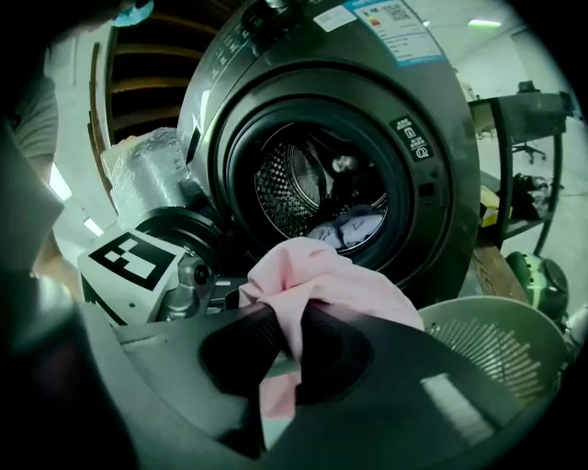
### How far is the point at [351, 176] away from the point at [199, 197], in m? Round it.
0.65

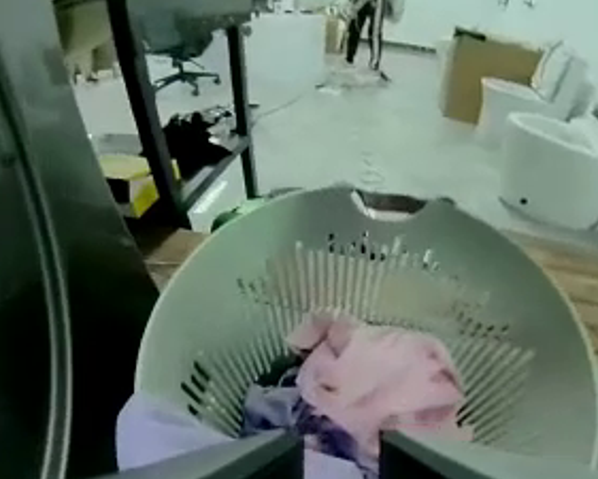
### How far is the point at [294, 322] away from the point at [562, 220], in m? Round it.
1.41

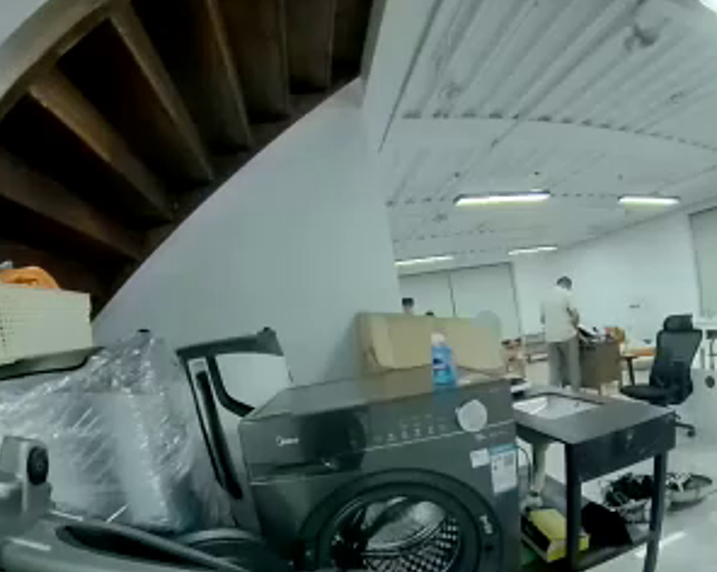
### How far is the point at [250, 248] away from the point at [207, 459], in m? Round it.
1.17

